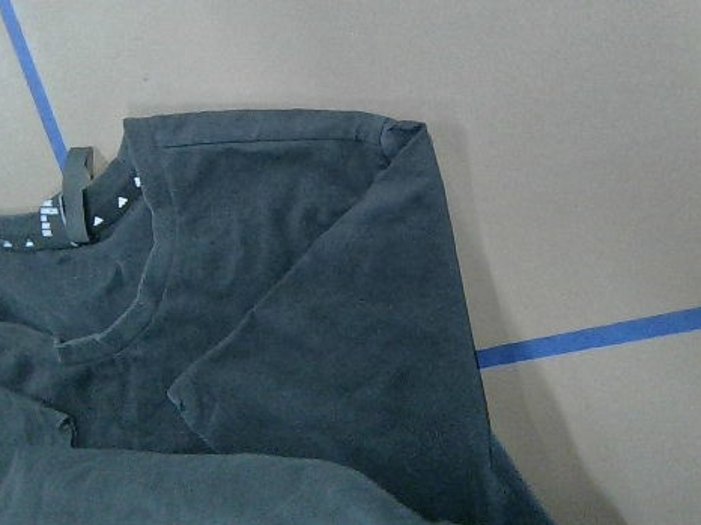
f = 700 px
distance camera the spot at pixel (340, 282)
Roughly is fine.
Answer:
34 centimeters
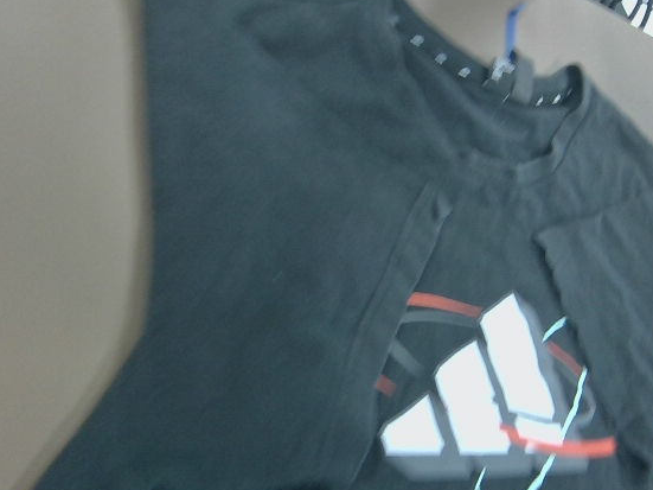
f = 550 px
distance camera the spot at pixel (385, 387)
Roughly is fine.
Answer:
30 centimeters
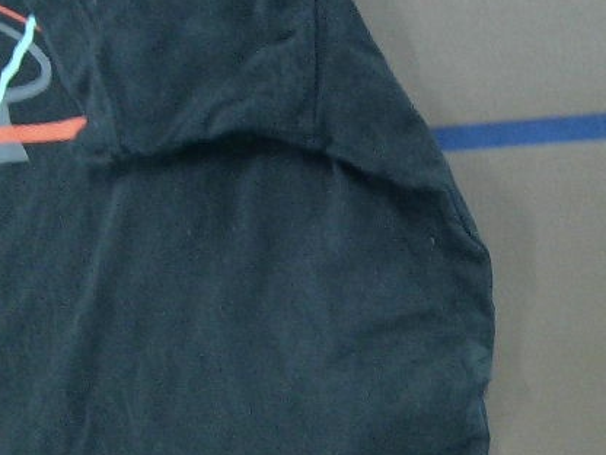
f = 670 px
distance camera the spot at pixel (72, 190)
Roughly is fine.
Answer:
31 centimeters
